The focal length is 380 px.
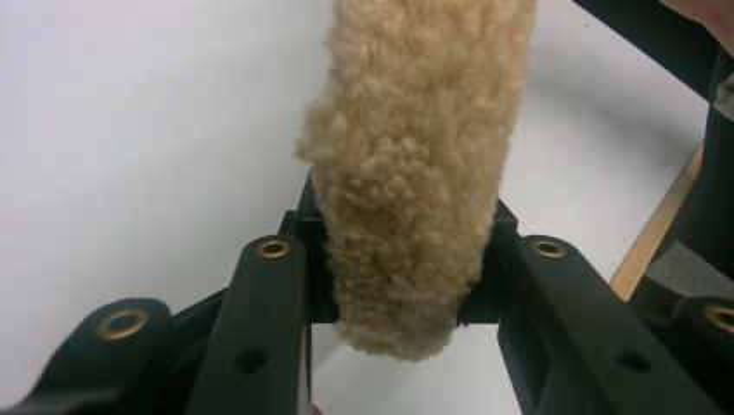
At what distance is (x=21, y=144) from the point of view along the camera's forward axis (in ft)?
0.537

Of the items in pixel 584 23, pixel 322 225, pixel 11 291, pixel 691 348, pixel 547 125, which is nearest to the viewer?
pixel 691 348

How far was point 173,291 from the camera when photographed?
152 mm

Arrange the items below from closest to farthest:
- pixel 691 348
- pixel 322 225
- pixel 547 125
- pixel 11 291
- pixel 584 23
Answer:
pixel 691 348
pixel 322 225
pixel 11 291
pixel 547 125
pixel 584 23

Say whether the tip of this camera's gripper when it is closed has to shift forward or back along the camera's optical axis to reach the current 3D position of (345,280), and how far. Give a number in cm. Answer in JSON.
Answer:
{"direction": "back", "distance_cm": 2.2}

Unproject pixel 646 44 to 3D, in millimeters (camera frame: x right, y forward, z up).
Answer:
(348, 464, 204)

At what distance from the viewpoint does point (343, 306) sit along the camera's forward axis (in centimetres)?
8.9

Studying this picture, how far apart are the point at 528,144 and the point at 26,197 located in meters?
0.298

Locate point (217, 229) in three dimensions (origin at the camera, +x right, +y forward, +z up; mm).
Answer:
(-69, 172, -10)

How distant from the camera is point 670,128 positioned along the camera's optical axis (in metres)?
0.378

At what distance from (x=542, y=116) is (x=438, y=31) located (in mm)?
285

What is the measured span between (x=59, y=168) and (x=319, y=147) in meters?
0.153

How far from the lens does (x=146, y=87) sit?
20.2 cm

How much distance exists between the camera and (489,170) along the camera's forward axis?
0.073 m

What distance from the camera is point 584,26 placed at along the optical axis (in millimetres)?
466

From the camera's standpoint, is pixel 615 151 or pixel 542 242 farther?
pixel 615 151

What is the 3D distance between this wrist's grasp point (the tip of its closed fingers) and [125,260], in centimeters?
11.6

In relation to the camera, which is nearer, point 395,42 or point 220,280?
point 395,42

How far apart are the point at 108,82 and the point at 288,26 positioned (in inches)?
4.98

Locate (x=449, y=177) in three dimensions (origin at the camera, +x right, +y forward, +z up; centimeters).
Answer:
(1.6, 7.2, 0.6)

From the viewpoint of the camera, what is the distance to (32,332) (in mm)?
130

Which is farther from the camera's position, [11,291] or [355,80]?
[11,291]

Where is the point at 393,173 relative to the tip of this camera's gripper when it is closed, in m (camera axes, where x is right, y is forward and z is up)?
(0.000, -0.035, 0.002)

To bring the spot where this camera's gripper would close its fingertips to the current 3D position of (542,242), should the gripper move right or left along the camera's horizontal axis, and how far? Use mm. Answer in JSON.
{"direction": "right", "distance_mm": 33}

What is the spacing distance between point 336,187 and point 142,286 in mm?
117

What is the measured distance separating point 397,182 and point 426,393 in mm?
124

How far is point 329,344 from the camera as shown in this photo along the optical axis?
0.159m
